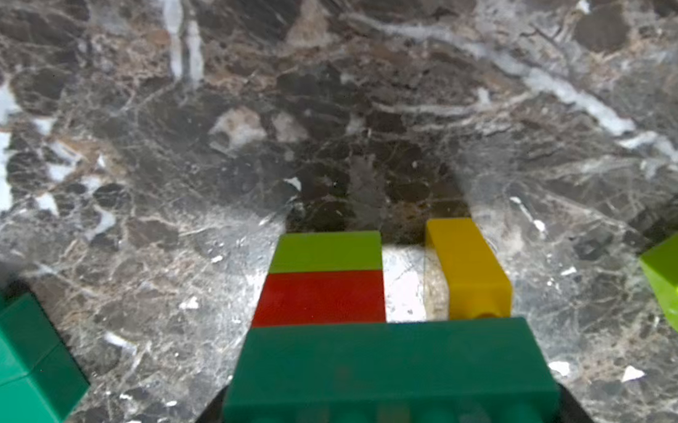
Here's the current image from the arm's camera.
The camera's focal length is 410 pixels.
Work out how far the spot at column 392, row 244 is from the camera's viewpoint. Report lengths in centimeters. 13.8 centimeters
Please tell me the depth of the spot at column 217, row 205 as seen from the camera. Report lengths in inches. 5.4 inches
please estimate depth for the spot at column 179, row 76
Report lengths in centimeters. 12.3 centimeters
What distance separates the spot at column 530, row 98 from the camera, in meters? 0.118 meters
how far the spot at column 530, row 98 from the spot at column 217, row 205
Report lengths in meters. 0.102 meters
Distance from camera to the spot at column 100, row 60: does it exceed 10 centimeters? Yes
